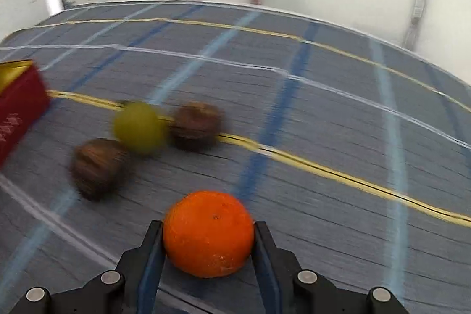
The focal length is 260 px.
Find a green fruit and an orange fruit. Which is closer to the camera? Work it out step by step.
Green fruit: at (138, 125), depth: about 15.1 cm
Orange fruit: at (208, 230), depth: about 9.8 cm
Compare the depths: 9.8 < 15.1
Answer: orange fruit
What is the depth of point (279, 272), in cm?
7.9
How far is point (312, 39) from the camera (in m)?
0.306
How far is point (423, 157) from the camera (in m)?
0.163
